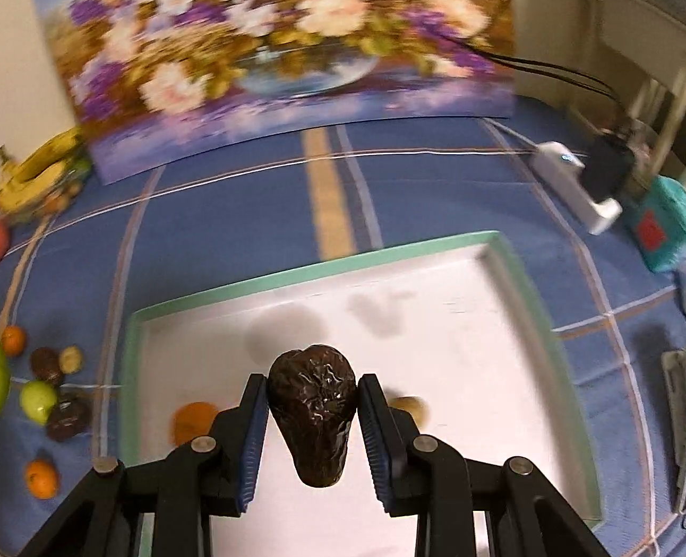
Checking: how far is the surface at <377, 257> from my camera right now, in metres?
0.229 metres
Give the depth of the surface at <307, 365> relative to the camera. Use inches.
4.1 inches
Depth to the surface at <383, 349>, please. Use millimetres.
216 millimetres
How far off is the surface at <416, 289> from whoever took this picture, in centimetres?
24.0 centimetres
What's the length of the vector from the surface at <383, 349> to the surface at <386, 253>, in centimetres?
6.7 centimetres
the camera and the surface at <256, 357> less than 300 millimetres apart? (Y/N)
Y
